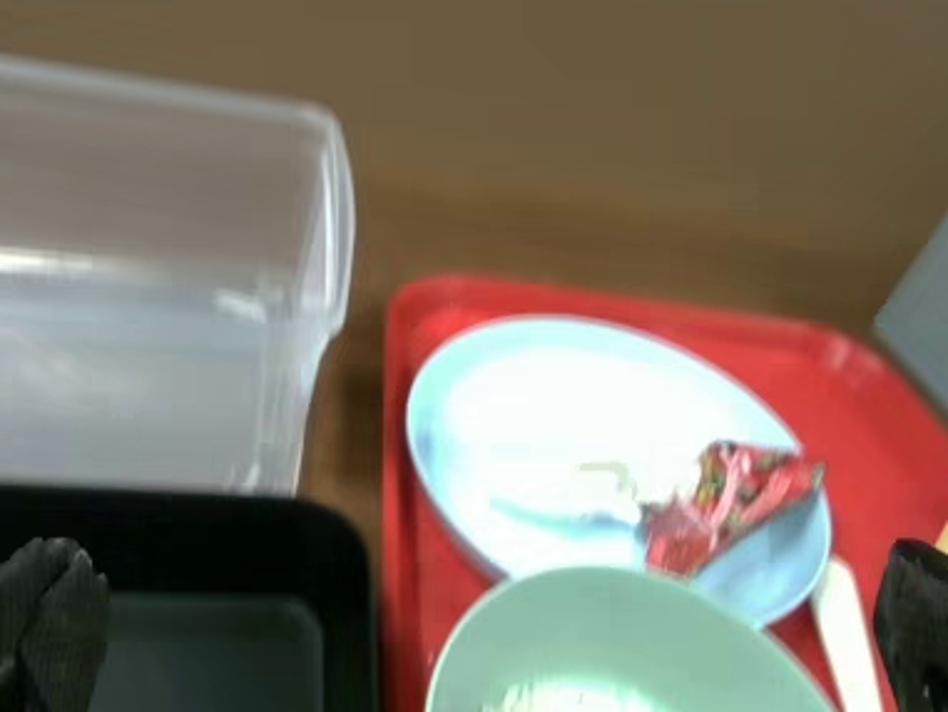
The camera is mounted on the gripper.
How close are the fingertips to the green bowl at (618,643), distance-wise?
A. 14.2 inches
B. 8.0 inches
B
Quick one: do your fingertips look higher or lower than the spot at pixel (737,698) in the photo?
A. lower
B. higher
B
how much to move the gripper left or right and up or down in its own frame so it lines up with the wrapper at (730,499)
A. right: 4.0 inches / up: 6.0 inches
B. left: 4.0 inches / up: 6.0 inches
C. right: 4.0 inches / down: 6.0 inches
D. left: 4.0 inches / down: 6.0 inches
C
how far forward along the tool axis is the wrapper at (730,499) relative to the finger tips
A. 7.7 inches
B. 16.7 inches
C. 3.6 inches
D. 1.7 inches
A
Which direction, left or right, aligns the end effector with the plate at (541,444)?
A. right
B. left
A
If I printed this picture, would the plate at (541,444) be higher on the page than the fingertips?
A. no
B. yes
B
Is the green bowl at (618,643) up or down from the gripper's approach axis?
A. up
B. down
B
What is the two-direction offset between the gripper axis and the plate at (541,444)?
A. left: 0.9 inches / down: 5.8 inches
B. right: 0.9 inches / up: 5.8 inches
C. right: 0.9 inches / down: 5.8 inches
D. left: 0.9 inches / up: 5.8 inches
C
